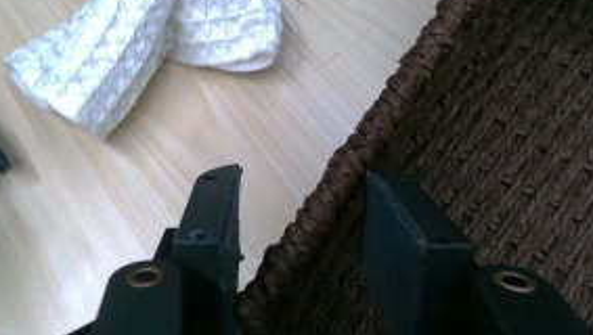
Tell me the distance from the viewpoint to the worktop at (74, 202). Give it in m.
0.228 metres.
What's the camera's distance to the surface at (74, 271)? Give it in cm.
The depth is 21.4 centimetres.
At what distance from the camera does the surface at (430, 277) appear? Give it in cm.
Around 7.3 centimetres.
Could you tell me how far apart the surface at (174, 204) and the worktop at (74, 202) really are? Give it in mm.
My estimate is 54 millimetres.
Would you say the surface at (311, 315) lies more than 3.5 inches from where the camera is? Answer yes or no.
yes
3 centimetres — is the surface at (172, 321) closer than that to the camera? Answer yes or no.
no
